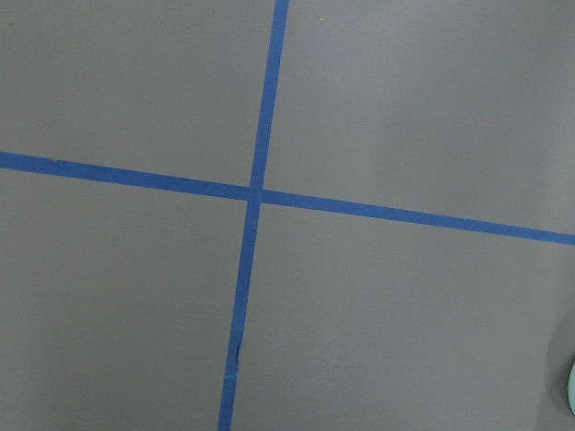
The depth of the surface at (290,273) is 0.33 m.
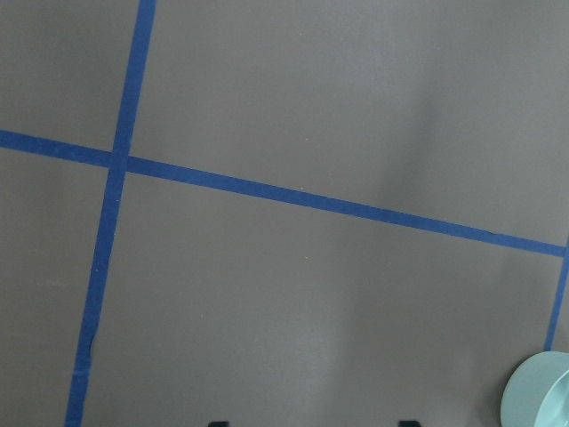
The depth of the surface at (28,36) is 0.24 m.
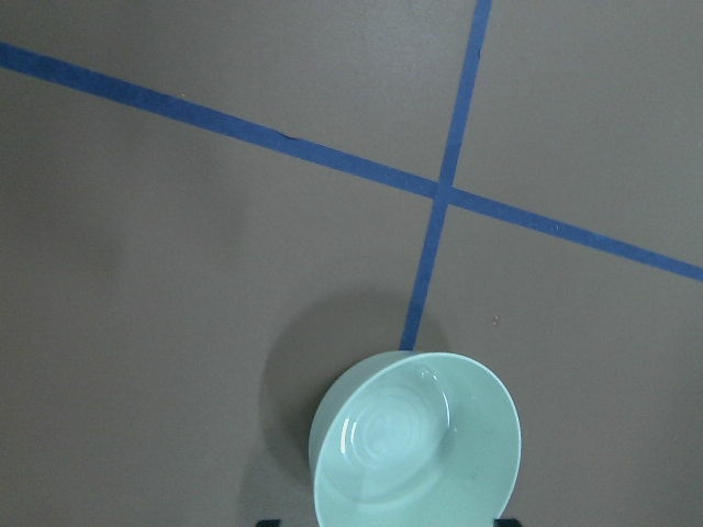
The depth of the surface at (449,31) is 0.29 m.
